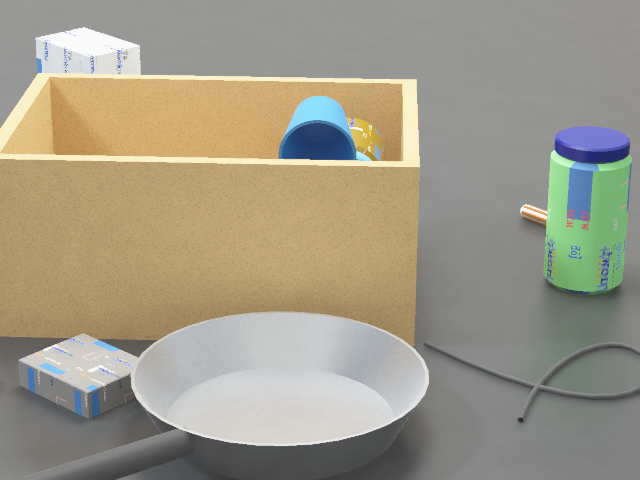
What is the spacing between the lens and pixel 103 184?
57.97 inches

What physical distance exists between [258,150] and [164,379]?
0.377 metres

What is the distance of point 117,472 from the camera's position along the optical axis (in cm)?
121.2

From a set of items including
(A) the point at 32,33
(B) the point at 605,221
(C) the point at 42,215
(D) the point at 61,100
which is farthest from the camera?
(A) the point at 32,33

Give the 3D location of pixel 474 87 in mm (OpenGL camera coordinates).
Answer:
(205, 202, -2252)

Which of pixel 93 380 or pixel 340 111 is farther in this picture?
pixel 340 111

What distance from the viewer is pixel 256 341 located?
146.9 cm

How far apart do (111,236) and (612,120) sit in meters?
0.852

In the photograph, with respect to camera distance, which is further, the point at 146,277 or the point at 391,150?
the point at 391,150

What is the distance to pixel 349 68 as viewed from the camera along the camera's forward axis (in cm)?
233.1

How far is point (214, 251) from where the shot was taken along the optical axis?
4.894 feet

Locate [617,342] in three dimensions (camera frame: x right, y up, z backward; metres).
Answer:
(0.266, -0.092, -1.517)

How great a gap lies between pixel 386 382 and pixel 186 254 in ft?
0.710

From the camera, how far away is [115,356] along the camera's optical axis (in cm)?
143.7

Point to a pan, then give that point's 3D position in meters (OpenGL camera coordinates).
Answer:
[266, 399], at (-0.045, -0.133, -1.413)

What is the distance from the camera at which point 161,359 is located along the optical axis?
1.414m

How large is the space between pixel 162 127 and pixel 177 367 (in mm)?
362

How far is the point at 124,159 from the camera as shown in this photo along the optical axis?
1.468 meters
